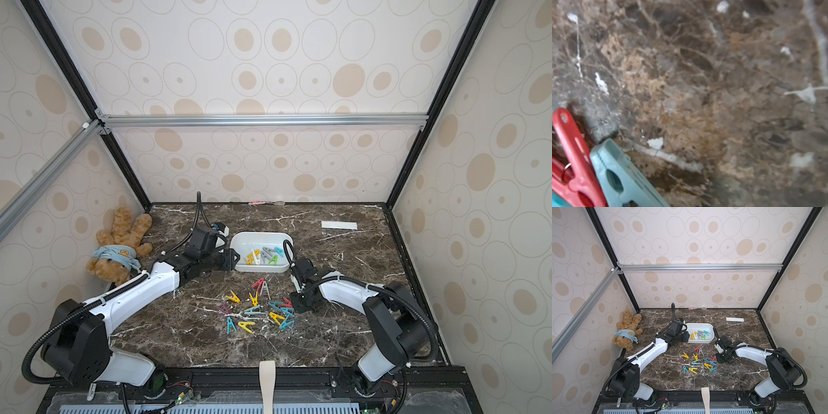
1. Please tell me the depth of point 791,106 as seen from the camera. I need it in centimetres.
9.9 centimetres
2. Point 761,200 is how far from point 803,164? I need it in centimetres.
2.3 centimetres
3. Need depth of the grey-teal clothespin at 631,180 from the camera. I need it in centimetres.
8.5 centimetres
